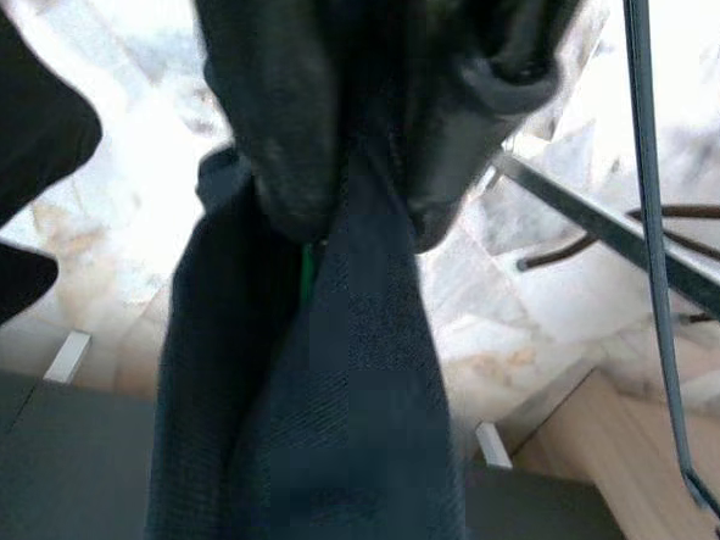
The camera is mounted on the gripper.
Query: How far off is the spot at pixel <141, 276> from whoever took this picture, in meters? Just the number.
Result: 0.932
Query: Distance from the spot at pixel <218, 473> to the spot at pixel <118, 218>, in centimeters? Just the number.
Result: 90.3
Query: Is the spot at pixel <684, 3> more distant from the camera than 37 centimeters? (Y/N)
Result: Y
